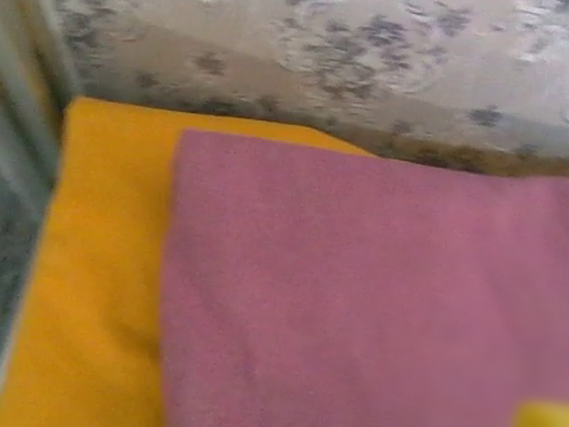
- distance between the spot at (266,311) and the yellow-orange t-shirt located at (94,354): 0.066 m.
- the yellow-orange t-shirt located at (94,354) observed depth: 0.193 m.
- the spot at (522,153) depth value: 0.254 m.
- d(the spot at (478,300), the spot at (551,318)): 0.027 m.
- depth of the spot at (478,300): 0.201 m.
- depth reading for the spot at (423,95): 0.229 m.
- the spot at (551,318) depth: 0.203 m.
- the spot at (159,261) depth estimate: 0.214 m.
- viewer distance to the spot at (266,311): 0.189 m.
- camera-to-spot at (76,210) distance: 0.217 m.
